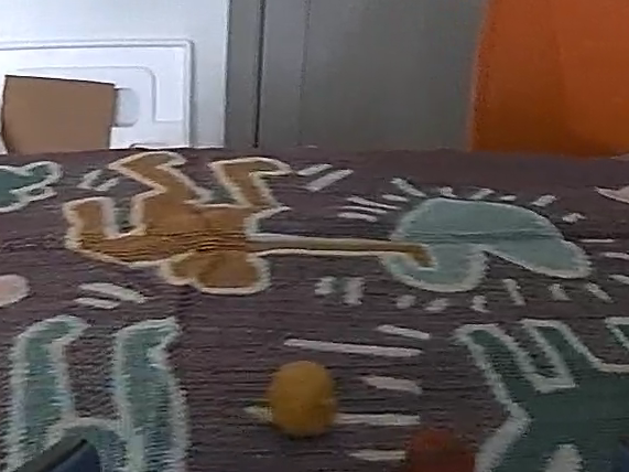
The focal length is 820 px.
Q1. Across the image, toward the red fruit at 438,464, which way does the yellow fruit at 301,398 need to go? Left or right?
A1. right

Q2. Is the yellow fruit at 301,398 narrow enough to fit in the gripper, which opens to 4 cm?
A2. yes

